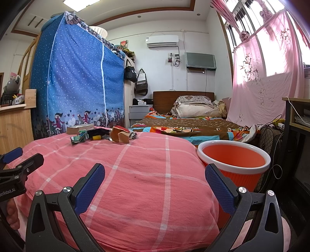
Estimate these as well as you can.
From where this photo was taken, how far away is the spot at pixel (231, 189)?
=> Roughly 6.4 cm.
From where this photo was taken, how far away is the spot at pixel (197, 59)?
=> Roughly 228.8 cm.
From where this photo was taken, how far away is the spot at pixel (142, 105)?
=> Roughly 237.6 cm.
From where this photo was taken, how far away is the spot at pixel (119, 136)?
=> Roughly 33.1 cm.
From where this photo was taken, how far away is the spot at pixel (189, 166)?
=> Roughly 24.8 cm.
